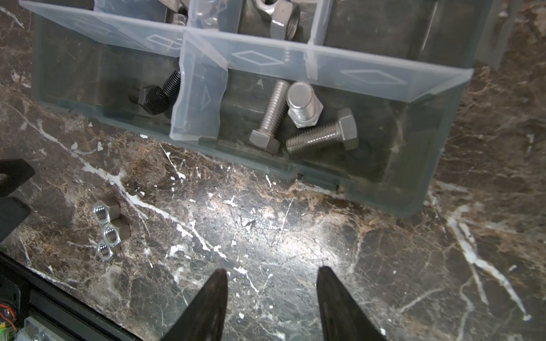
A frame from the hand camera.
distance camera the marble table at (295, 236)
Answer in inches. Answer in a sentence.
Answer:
The camera is separated from the marble table at (295, 236) by 6.6 in.
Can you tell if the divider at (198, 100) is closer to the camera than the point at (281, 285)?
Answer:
Yes
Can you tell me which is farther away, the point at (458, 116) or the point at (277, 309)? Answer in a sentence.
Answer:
Given the point at (458, 116) and the point at (277, 309), the farther one from the lens is the point at (277, 309).
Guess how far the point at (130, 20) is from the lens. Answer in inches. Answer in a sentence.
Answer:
The distance from the camera to the point at (130, 20) is 4.7 in.
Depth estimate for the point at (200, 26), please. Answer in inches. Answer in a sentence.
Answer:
Relative to the camera, the point at (200, 26) sits at a depth of 4.7 in.
